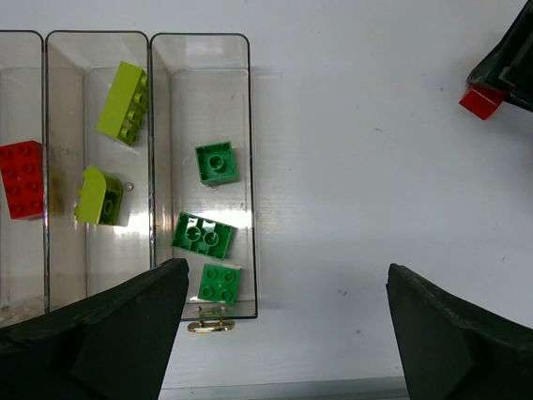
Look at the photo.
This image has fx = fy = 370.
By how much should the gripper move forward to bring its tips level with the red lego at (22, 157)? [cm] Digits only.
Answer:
16.1
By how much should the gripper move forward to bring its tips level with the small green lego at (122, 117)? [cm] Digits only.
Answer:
18.4
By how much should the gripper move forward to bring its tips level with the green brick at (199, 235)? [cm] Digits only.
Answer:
11.8
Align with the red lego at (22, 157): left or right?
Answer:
left
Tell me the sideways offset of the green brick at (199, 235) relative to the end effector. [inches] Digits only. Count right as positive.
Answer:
-3.3
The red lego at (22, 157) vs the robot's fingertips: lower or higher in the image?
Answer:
higher
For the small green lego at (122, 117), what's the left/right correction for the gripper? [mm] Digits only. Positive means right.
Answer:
-145
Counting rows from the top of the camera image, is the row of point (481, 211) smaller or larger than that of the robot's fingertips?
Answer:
smaller
